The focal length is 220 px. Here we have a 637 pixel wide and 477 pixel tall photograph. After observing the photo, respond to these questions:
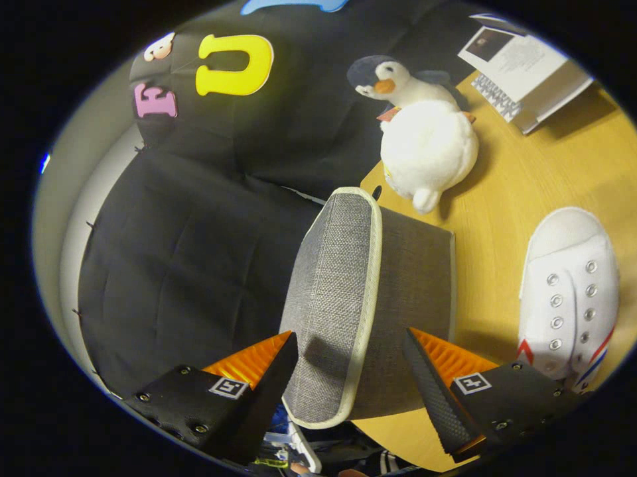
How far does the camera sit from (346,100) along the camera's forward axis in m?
0.499

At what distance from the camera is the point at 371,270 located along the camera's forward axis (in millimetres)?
149

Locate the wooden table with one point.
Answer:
(536,185)

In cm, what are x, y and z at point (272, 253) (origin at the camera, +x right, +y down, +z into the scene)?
(-21.7, 7.8, 99.9)

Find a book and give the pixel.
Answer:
[526,69]

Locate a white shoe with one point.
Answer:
[572, 291]

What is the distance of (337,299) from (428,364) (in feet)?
0.278

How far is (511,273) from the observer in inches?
5.78

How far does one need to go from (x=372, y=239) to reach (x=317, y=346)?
103 mm

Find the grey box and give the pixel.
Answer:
(377, 298)

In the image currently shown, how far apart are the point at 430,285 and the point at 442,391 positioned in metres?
0.150

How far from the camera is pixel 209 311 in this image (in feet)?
2.756

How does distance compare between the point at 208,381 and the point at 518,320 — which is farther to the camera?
the point at 518,320

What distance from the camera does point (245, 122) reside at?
682 millimetres

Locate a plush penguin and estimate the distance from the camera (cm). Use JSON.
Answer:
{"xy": [423, 132], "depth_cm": 21.6}

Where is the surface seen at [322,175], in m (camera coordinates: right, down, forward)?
(0.009, -0.311, 0.897)

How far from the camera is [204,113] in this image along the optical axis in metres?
0.662

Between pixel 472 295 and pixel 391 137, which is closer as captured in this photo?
pixel 472 295

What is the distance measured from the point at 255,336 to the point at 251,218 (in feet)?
2.053

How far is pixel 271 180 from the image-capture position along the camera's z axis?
1.054m

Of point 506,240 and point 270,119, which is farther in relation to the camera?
point 270,119

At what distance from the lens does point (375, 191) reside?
2.040ft
